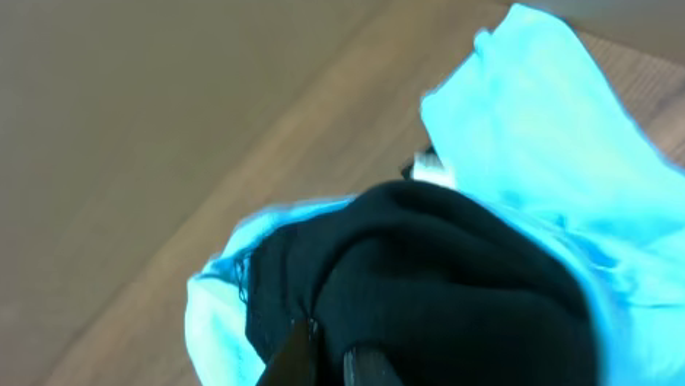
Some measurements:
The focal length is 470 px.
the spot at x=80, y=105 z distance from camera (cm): 46.5
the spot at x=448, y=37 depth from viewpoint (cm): 58.8
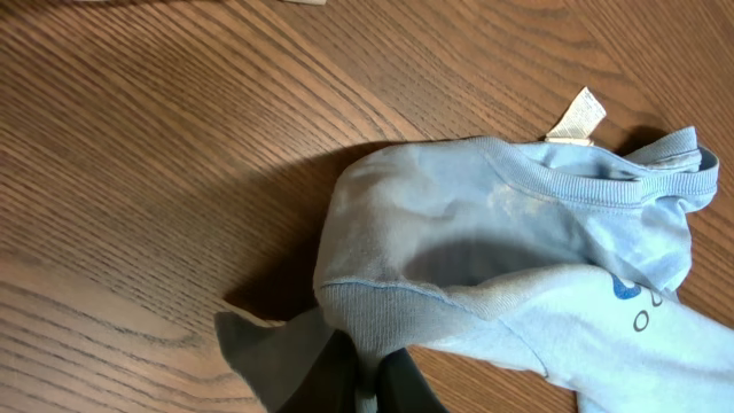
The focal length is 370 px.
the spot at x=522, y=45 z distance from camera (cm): 22.8
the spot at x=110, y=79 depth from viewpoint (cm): 17.0
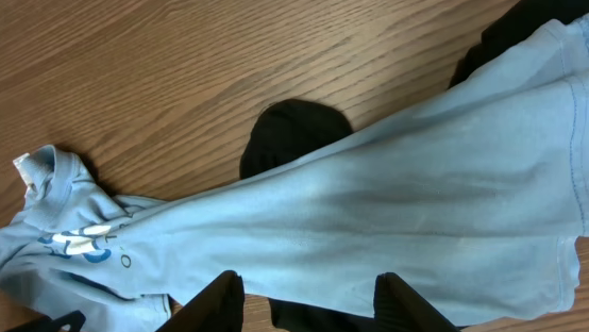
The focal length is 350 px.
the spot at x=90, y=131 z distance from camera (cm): 37.7
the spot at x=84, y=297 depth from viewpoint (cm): 39.3
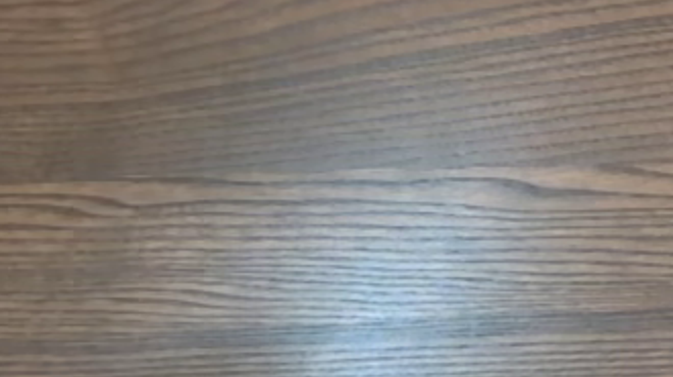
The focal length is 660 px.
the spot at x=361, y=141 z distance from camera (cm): 32.7
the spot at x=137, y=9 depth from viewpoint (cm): 33.9
